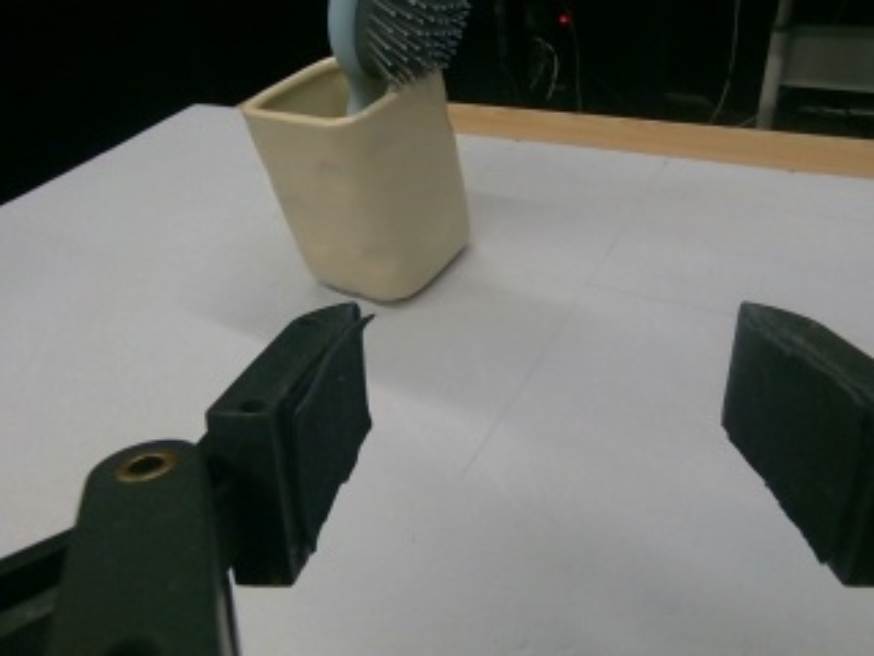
Set the gripper width for the cream square ceramic cup: how wide is it? Tell me briefly. -> Just about 9.6 cm.
How long do you think the cream square ceramic cup is? Tell me briefly. -> around 13.5 cm
Report the depth value at the cream square ceramic cup. Tell me briefly. -> 27.2 cm or so.
